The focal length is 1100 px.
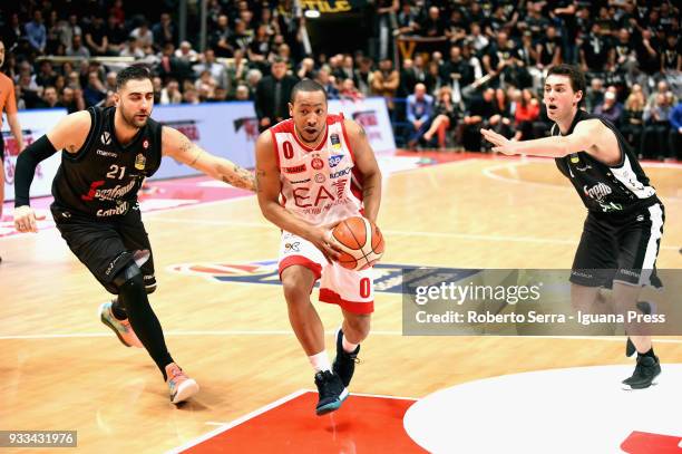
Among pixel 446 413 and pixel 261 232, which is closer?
pixel 446 413

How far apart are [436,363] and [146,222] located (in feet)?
22.4

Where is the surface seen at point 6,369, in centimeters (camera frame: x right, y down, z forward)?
(-208, 88, 682)

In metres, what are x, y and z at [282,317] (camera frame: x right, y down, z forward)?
(-0.44, 0.68, 8.34)

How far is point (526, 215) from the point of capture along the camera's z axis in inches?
544

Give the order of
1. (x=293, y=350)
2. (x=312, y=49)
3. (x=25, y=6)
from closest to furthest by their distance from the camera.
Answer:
(x=293, y=350)
(x=25, y=6)
(x=312, y=49)

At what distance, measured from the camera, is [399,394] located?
6.27m

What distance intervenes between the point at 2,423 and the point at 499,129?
732 inches

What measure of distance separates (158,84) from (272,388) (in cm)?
1299

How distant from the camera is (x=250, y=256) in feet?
36.0

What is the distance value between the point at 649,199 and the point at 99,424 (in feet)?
10.9

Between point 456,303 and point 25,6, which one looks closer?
point 456,303

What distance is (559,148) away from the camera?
5973 millimetres

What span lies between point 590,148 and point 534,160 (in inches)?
618

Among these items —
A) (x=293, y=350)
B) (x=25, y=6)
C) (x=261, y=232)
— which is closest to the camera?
(x=293, y=350)

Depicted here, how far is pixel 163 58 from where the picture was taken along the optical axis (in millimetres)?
20750

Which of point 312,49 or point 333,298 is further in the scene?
point 312,49

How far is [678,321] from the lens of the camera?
7738 mm

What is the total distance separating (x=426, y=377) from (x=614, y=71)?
19072 millimetres

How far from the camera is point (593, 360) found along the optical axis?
706cm

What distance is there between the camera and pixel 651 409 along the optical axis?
583 cm

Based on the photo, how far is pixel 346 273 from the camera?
598 centimetres

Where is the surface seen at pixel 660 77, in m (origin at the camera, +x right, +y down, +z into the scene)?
(6.96, -3.25, 24.00)
